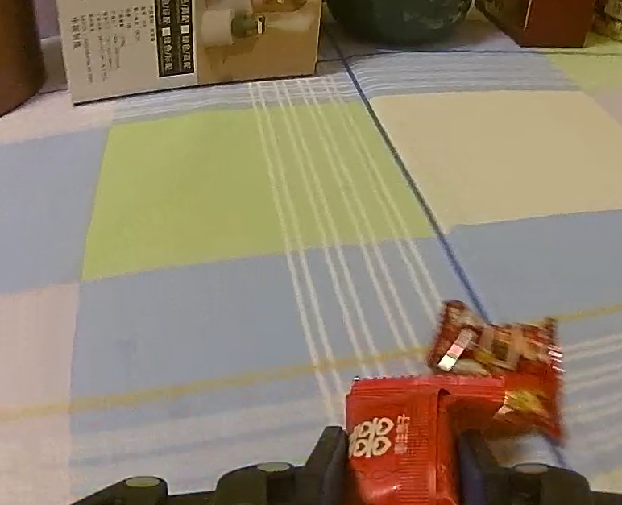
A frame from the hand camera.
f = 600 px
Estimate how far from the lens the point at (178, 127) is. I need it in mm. Roughly 378 mm.
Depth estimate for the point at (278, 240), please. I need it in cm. Depth: 29.7 cm.
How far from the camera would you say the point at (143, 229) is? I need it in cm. That's 30.4 cm.
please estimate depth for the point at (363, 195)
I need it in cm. I'd estimate 32.4 cm.
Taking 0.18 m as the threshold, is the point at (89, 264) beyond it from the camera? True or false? True.
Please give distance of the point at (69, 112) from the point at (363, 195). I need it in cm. About 22.7 cm, straight-line.
